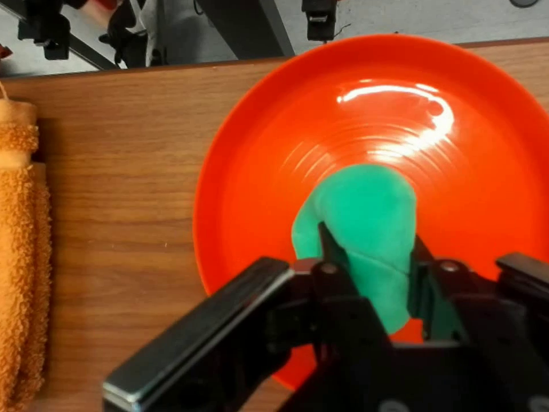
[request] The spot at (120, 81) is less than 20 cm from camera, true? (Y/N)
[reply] N
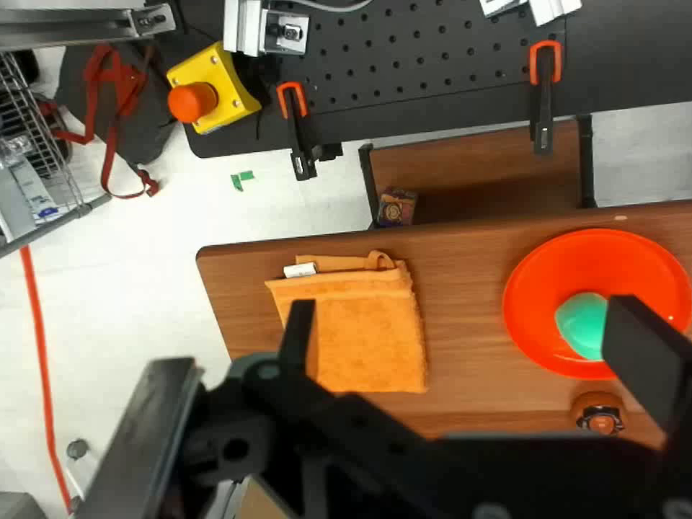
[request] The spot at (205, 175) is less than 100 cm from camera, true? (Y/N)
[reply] N
